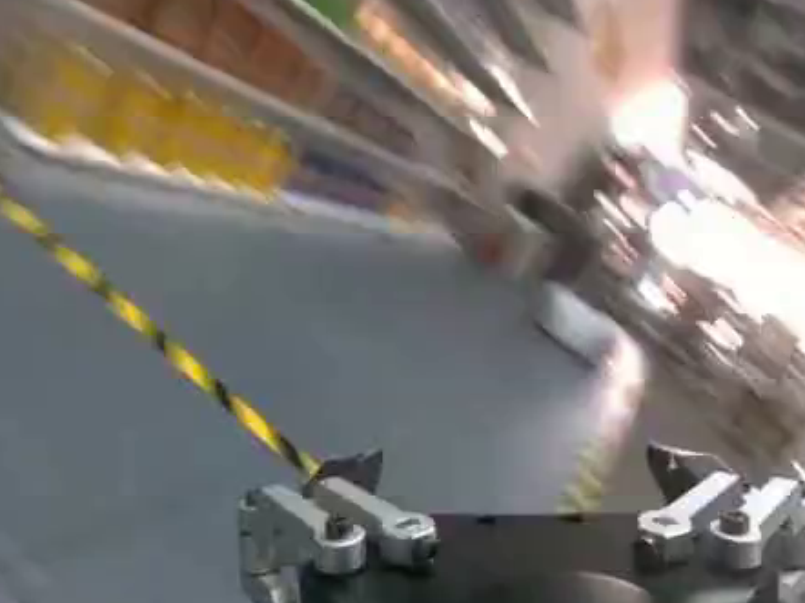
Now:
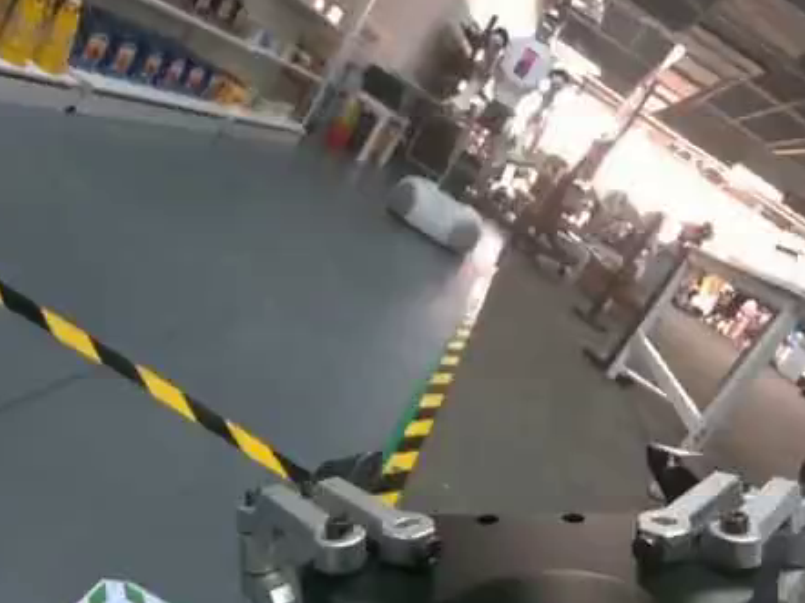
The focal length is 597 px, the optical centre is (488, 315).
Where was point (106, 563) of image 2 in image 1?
out of view
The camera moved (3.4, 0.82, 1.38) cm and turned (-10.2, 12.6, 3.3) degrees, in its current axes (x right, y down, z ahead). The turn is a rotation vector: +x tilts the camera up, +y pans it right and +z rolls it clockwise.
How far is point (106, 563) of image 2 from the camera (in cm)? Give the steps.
Same point in image 1: out of view, so can't triangulate
Depth by eye: about 65.6 cm
